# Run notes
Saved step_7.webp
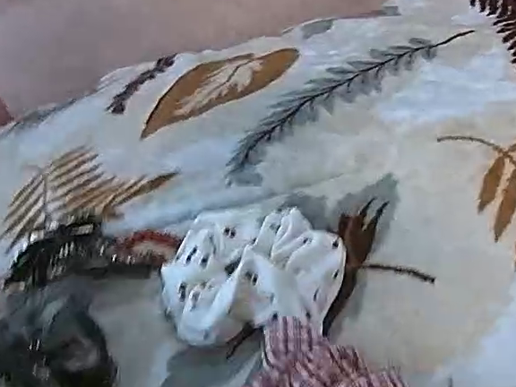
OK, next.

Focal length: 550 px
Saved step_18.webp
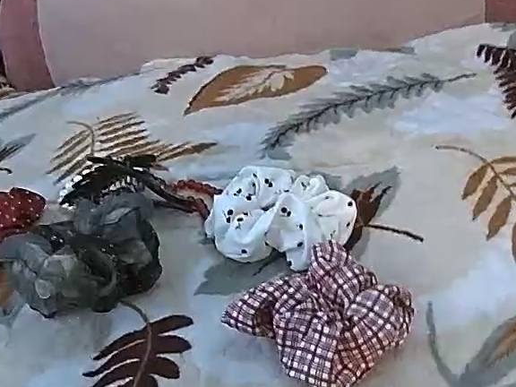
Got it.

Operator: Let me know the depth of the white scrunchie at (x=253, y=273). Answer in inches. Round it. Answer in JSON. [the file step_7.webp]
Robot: {"estimate_in": 10}
